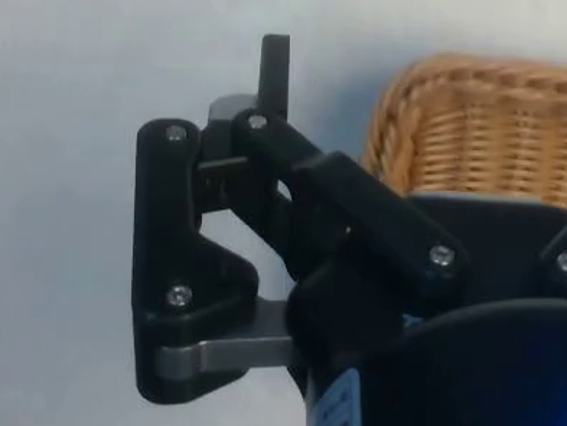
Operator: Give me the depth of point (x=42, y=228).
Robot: 46.6 cm
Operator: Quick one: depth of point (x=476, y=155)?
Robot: 42.6 cm
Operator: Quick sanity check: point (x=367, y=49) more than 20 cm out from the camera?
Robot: yes
